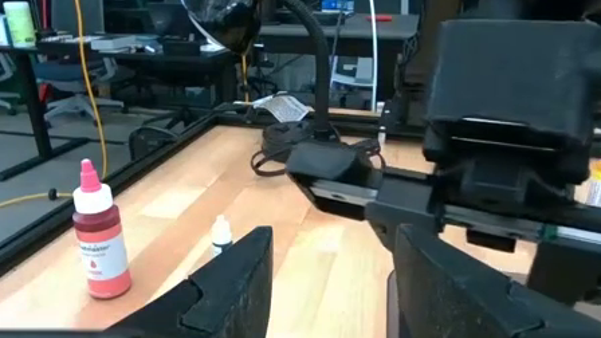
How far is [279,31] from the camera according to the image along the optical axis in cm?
110.4

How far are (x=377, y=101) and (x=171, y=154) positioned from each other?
56.3 cm

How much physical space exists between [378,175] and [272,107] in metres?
0.598

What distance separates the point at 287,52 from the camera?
110.7 centimetres

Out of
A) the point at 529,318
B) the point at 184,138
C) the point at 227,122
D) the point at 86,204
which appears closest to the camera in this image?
the point at 529,318

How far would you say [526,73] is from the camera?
0.430 feet

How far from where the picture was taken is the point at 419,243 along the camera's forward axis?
0.093 meters

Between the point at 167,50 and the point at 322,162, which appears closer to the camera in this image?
the point at 322,162

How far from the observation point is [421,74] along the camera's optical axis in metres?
0.681

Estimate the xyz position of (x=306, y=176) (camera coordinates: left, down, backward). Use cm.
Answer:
(-0.3, 0.3, -20.0)

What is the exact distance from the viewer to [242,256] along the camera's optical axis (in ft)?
0.273

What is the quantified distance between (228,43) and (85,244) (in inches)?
14.91

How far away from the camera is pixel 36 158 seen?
280.0cm

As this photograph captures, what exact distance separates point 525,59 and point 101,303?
360 mm

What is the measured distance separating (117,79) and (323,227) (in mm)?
3980

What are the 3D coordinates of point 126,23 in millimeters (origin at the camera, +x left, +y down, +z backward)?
(1307, -1095, -3254)

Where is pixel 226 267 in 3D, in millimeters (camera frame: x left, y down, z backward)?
(13, 18, -78)

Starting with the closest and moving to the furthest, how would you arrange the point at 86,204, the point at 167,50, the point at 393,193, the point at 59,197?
the point at 393,193, the point at 86,204, the point at 167,50, the point at 59,197

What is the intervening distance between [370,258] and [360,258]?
0.035ft

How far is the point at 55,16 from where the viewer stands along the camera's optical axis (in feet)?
10.671

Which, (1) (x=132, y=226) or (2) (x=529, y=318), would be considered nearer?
(2) (x=529, y=318)

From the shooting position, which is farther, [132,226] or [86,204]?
[132,226]

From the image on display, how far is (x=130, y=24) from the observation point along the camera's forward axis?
3245mm
